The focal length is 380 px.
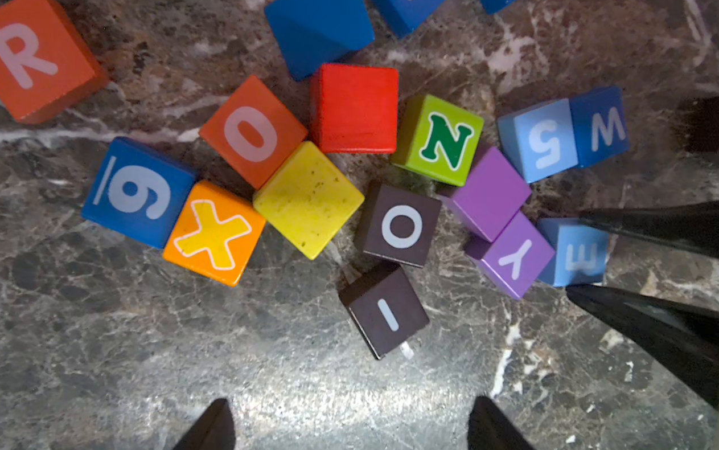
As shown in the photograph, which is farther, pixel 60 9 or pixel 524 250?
pixel 524 250

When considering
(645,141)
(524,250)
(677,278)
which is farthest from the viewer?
(677,278)

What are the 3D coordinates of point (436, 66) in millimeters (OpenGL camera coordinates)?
(35, 68, -172)

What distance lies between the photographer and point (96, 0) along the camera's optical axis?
13.3 centimetres

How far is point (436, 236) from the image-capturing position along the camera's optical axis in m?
0.187

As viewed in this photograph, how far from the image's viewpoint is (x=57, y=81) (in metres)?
0.122

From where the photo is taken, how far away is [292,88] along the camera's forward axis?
6.16 inches

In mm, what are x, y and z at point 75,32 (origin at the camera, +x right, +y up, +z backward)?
(-99, 63, -127)

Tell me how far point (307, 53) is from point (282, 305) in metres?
0.101

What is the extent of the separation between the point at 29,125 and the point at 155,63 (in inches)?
1.93

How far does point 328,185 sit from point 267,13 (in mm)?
71

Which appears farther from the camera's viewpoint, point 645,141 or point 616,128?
point 645,141

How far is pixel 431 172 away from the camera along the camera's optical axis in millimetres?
158

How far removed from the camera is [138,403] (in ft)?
0.535

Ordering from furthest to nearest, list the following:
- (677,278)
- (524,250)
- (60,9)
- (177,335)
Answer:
(677,278), (524,250), (177,335), (60,9)

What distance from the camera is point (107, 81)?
13.7 centimetres

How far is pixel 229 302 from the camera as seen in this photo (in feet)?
0.544

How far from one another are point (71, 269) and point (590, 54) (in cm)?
25.2

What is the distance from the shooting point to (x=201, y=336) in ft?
0.542

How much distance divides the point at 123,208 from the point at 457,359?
0.542 ft

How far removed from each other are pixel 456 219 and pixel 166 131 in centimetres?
13.3

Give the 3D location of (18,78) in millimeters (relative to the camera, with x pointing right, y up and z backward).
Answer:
(-111, 45, -119)

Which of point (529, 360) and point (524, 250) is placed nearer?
point (524, 250)
